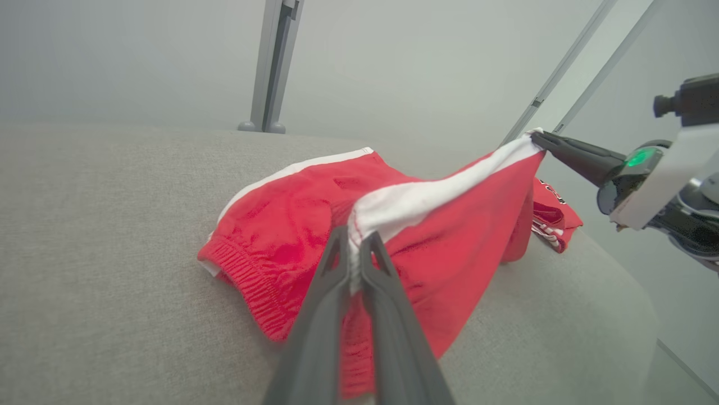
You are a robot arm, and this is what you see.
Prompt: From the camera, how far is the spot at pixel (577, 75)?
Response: around 103.0 cm

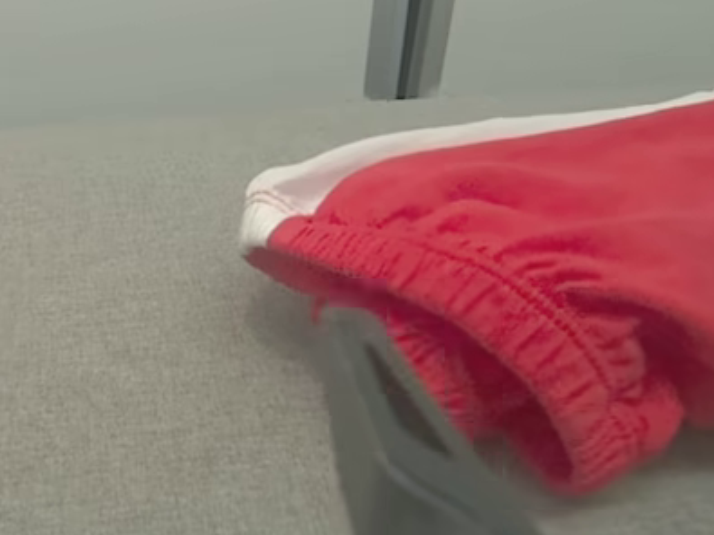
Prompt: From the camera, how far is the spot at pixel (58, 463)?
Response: around 22.5 cm

